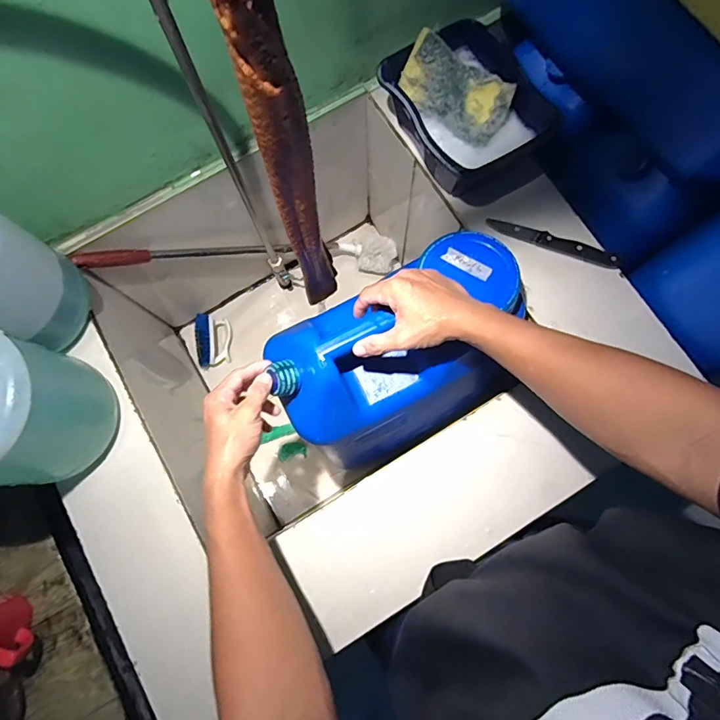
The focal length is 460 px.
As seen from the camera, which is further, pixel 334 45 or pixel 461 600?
pixel 334 45

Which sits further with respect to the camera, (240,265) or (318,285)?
(240,265)

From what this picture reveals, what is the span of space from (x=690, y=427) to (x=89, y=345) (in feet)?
2.091

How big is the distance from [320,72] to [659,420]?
59.3 cm

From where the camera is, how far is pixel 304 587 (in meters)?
0.523

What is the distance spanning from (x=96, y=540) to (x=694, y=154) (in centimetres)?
81.2

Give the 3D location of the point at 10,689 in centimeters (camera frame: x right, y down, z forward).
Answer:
(-41.9, 39.6, 55.2)

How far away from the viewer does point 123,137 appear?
55.9cm

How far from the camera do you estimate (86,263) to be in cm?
64.4

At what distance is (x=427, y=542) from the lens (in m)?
0.537

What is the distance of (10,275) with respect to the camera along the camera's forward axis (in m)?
0.460

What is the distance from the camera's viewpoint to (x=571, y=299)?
601 mm

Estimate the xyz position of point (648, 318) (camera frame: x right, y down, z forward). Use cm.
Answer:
(36.6, -5.2, 58.4)

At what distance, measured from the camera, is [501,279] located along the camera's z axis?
52.8 centimetres

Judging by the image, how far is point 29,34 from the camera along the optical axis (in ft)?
1.360

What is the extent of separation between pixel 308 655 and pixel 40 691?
17.29 inches

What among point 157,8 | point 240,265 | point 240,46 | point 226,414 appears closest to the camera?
point 240,46

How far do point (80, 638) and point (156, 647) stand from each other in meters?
0.145

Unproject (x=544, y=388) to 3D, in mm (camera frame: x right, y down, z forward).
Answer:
(167, 26, 415)

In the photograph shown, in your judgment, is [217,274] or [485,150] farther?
[217,274]

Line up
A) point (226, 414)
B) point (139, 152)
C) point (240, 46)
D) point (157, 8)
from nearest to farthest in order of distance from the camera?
point (240, 46), point (157, 8), point (226, 414), point (139, 152)

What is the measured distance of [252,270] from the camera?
933mm

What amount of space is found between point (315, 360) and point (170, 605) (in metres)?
0.325
